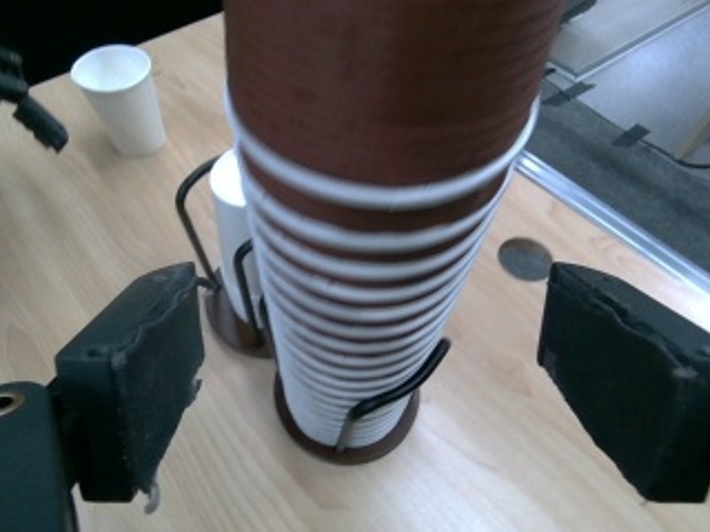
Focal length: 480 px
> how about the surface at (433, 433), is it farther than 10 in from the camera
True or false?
true
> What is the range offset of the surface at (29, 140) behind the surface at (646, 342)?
Close to 17.3 in.
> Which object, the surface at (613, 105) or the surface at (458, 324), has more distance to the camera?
The surface at (613, 105) is further away.
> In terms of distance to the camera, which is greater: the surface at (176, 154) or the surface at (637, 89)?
The surface at (637, 89) is further away.
